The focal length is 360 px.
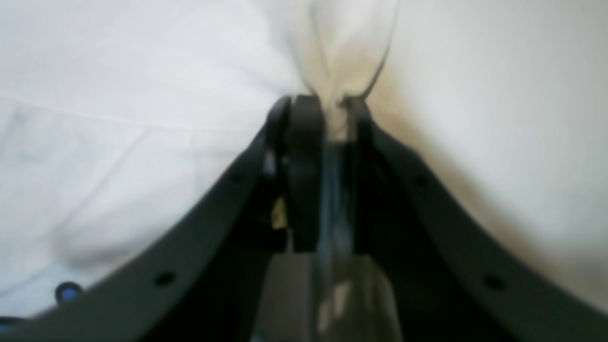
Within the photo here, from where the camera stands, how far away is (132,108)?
0.425ft

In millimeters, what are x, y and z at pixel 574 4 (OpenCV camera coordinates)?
(85, -53, 105)

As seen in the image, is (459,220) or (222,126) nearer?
(459,220)

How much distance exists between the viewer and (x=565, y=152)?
112 mm

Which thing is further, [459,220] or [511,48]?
[511,48]

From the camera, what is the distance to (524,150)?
0.372ft

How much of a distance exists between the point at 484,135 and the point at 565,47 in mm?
37

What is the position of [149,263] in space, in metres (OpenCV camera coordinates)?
(-0.026, 0.016, 0.064)

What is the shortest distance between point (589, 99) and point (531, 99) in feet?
0.06

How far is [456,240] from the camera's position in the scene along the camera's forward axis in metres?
0.06

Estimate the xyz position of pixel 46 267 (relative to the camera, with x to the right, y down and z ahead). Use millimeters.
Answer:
(-93, 35, 137)

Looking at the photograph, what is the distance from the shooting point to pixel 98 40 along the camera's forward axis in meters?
0.13

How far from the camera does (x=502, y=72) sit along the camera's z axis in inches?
4.38

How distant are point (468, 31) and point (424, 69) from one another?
18 millimetres

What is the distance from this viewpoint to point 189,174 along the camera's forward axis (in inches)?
5.05

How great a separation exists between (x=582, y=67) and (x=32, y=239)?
19.8cm

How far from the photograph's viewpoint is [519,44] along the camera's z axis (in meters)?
0.11

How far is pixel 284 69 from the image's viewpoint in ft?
0.39

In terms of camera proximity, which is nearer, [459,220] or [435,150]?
[459,220]

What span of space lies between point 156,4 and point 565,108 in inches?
5.64

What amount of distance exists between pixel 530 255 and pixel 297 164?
0.09 m
